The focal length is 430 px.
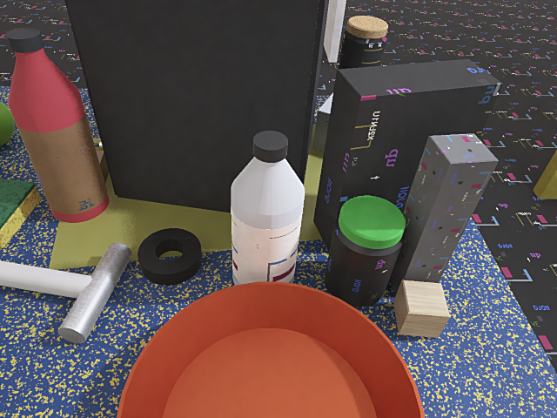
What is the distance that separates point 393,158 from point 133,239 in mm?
316

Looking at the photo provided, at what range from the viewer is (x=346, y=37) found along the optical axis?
69.5 centimetres

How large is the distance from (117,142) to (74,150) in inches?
2.07

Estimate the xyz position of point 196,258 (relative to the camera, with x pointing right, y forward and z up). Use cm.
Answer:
(-9.1, 48.2, -5.5)

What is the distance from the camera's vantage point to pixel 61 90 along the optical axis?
442mm

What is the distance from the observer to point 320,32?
40.0cm

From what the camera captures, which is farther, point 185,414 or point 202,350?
point 202,350

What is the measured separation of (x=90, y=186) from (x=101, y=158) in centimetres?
7.6

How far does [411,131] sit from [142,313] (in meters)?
0.33

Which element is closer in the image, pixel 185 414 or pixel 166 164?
pixel 185 414

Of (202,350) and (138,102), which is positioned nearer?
(202,350)

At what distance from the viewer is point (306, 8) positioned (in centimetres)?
38.4

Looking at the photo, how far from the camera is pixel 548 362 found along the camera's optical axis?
0.43 m

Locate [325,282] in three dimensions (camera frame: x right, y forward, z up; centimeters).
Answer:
(5.2, 48.1, -8.2)

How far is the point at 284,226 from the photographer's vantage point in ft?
1.30

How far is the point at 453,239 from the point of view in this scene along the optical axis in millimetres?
427

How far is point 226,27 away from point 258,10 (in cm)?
3.5

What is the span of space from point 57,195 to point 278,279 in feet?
0.92

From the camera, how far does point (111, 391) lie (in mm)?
387

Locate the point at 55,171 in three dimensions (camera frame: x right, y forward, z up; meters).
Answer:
(-0.249, 0.483, 0.041)

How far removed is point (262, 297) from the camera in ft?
1.42

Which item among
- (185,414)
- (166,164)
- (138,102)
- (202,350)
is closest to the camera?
(185,414)

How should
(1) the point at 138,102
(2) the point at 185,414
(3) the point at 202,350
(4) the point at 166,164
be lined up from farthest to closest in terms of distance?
(4) the point at 166,164 > (1) the point at 138,102 > (3) the point at 202,350 > (2) the point at 185,414
